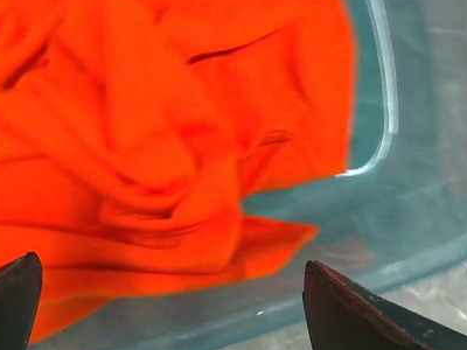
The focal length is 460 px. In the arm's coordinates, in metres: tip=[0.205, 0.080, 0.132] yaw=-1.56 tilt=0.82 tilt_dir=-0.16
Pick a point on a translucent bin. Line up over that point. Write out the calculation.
Translucent bin: at (455, 119)
Spot straight below the gripper: (153, 245)
Error right in the image ≈ 0.200 m
Error up in the image ≈ 0.070 m
Image right, in the arm's axes = (cos(yaw), sin(yaw)) = (cos(-1.56), sin(-1.56)) = (0.011, -1.000)
Image up, in the arm's axes = (-sin(yaw), cos(yaw)) = (1.000, 0.011)
Move = error right × image right + error up × image up = 0.200 × (0.011, -1.000) + 0.070 × (1.000, 0.011) = (0.072, -0.199) m
New position = tip + move = (0.205, 0.080) + (0.072, -0.199) = (0.277, -0.119) m
Length of the move = √(0.072² + (-0.199)²) = 0.212 m
Lined up before the move (within 0.02 m)? 0.212 ≥ 0.02, so no
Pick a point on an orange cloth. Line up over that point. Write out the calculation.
Orange cloth: at (105, 89)
Spot straight below the gripper: (153, 245)
Error right in the image ≈ -0.020 m
Error up in the image ≈ 0.066 m
Image right, in the arm's axes = (cos(yaw), sin(yaw)) = (cos(-1.56), sin(-1.56)) = (0.011, -1.000)
Image up, in the arm's axes = (-sin(yaw), cos(yaw)) = (1.000, 0.011)
Move = error right × image right + error up × image up = -0.020 × (0.011, -1.000) + 0.066 × (1.000, 0.011) = (0.066, 0.021) m
New position = tip + move = (0.205, 0.080) + (0.066, 0.021) = (0.271, 0.101) m
Length of the move = √(0.066² + 0.021²) = 0.069 m
Lined up before the move (within 0.02 m)? 0.069 ≥ 0.02, so no
